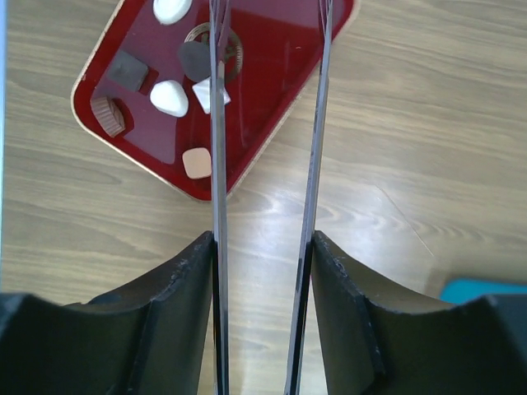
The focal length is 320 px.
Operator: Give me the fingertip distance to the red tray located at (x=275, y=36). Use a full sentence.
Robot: From the end effector fingertips to the red tray it is 8.7 in.
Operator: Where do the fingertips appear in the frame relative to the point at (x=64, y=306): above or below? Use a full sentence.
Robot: In the frame, the fingertips are above the point at (x=64, y=306).
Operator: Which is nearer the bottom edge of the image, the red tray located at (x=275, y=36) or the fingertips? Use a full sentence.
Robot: The fingertips are nearer the bottom of the image than the red tray located at (x=275, y=36).
